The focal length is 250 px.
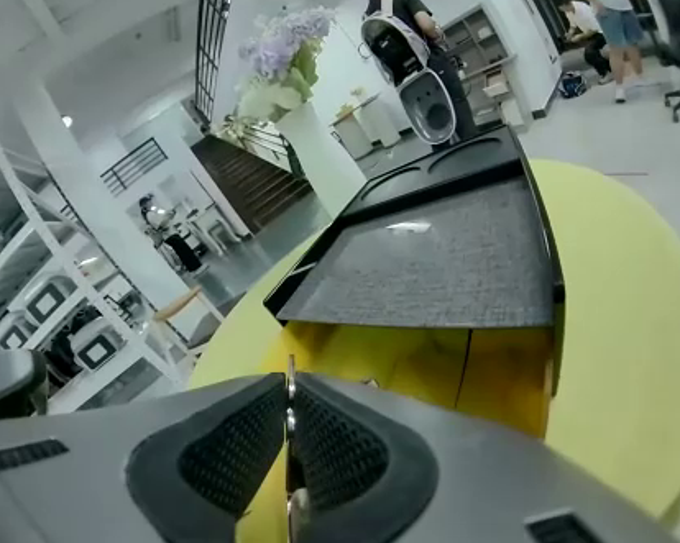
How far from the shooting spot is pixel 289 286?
0.229 m

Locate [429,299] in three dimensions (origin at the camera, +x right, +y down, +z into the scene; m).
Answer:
(0.049, 0.016, 0.138)

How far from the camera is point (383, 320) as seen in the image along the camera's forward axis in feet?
0.472

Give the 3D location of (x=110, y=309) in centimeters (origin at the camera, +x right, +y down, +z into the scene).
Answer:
(-112.8, 21.5, 92.2)

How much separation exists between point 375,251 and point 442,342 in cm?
8.9

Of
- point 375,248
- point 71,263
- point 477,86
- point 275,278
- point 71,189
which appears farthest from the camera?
point 477,86

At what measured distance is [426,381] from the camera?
15.7 cm

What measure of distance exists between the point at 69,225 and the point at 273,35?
5.764 ft

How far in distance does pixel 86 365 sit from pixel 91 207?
1042 mm

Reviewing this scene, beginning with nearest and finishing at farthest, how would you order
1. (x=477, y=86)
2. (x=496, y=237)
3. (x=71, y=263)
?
1. (x=496, y=237)
2. (x=71, y=263)
3. (x=477, y=86)

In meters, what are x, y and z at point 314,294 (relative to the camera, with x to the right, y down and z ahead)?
(-0.021, 0.020, 0.209)

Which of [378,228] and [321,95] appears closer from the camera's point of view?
[378,228]

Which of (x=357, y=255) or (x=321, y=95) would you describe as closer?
(x=357, y=255)

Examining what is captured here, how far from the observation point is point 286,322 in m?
0.218

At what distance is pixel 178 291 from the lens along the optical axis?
1.531m

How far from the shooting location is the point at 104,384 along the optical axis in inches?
40.44

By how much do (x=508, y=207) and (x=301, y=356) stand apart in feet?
0.672

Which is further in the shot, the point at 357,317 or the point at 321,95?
the point at 321,95

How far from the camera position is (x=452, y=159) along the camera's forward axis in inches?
9.79

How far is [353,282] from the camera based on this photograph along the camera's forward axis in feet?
0.633

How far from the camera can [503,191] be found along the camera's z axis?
6.87 inches

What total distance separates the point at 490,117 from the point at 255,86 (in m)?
3.054

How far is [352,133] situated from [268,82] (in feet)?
14.002
